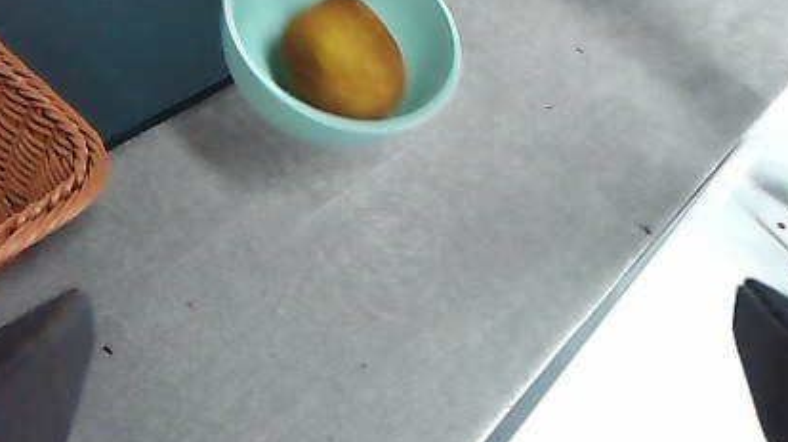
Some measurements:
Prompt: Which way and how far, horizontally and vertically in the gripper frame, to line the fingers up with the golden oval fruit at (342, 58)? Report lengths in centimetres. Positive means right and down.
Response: [-4.2, 7.3]

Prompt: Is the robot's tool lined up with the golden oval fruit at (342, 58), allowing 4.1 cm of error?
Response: no

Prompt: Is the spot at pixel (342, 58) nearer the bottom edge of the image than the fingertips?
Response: no

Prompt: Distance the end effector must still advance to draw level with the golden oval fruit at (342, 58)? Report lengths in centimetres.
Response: 34.9

